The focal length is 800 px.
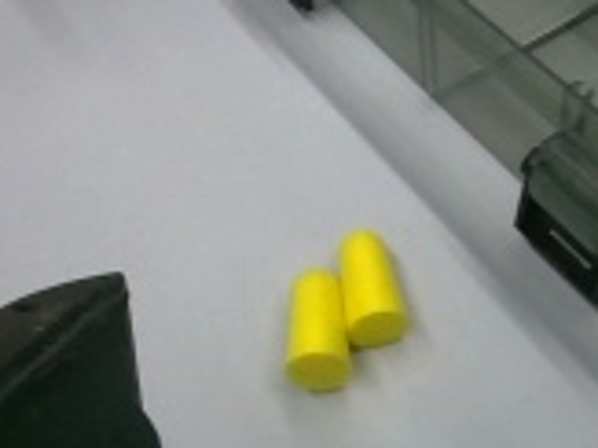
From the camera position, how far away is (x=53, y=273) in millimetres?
190

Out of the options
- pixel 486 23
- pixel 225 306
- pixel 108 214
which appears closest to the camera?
pixel 486 23

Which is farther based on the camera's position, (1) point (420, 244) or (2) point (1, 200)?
(2) point (1, 200)

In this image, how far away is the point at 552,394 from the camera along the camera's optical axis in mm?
151

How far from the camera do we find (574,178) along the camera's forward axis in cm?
14.1

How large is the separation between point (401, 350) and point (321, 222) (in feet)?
0.13

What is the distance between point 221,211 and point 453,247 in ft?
0.18

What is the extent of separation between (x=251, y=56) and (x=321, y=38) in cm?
1.9

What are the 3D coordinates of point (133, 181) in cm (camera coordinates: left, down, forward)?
(3.8, -1.0, 20.3)

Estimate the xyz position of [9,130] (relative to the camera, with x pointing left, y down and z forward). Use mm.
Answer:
(71, -23, 220)

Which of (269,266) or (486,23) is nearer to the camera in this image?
(486,23)

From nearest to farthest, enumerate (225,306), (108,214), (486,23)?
(486,23), (225,306), (108,214)

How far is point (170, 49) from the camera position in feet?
0.75

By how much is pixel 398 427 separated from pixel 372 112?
0.08m

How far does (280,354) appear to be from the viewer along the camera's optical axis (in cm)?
16.8

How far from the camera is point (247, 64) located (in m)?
0.22

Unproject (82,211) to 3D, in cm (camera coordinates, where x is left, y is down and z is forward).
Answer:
(4.9, -0.3, 20.0)

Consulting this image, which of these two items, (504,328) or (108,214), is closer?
(504,328)

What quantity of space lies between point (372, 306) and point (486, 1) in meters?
0.08

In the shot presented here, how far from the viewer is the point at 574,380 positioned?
0.498 ft

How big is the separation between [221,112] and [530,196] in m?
0.09

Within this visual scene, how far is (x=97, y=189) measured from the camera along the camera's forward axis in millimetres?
203

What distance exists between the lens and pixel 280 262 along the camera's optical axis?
0.18 m
